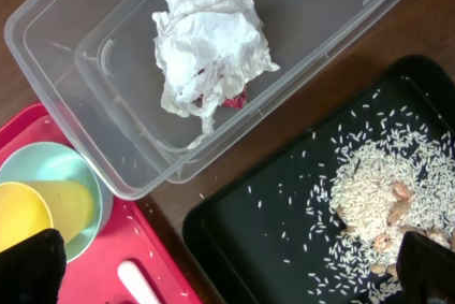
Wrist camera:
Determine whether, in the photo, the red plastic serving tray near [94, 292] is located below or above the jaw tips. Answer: Below.
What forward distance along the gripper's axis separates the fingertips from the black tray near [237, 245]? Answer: 19.5cm.
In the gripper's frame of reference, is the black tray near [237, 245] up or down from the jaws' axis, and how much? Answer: Down 19.0cm.
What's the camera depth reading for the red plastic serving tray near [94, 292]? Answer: 37.1cm.
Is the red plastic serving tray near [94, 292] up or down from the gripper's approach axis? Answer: Down.
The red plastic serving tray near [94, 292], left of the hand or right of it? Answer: Left.
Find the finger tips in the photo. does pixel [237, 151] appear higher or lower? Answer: Higher.
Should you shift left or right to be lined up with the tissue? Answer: Left.
